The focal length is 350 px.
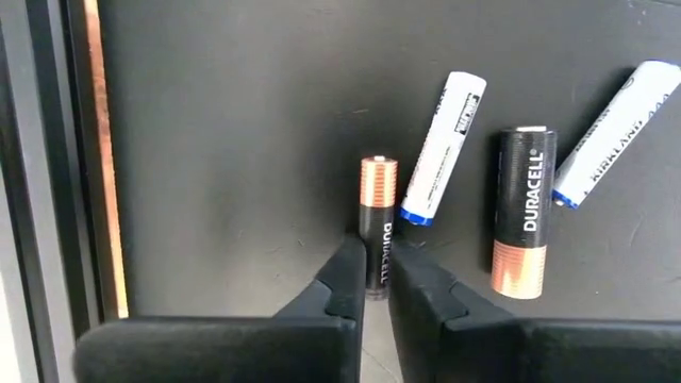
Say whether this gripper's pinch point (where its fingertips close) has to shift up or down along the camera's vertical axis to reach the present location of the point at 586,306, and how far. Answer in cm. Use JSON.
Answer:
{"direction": "down", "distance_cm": 1.9}

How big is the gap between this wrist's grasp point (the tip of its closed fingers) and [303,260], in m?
0.024

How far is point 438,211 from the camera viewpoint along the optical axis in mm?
110

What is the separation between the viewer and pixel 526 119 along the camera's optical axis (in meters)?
0.102

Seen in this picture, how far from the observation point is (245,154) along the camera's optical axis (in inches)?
4.25

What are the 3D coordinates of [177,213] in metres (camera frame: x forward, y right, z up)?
(0.113, -0.055, -0.006)

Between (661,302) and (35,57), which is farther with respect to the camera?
(661,302)

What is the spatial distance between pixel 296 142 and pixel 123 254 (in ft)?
0.236

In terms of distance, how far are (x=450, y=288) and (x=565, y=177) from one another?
57 millimetres

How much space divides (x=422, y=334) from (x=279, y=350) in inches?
1.61

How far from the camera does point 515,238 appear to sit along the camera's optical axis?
9.9 centimetres

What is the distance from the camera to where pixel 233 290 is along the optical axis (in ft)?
0.391

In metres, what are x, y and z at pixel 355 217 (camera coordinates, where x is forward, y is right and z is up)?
(0.111, 0.004, -0.007)

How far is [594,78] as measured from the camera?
0.099 m

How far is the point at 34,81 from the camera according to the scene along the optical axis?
0.291 ft

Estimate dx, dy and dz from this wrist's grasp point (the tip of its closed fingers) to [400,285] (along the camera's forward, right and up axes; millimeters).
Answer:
(-28, 3, -2)

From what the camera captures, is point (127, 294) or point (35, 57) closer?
point (35, 57)

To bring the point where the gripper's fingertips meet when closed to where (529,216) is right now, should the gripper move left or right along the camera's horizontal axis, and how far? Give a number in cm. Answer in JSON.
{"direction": "right", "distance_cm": 4.2}

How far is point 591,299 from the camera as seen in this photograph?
0.116 meters

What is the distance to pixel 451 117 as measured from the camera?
9.6 cm

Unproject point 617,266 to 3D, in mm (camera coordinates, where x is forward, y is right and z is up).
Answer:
(113, 91, -24)

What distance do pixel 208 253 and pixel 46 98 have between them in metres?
0.062

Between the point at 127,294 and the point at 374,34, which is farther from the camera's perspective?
the point at 127,294

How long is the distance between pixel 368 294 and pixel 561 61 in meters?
0.088

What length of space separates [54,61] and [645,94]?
0.160 meters
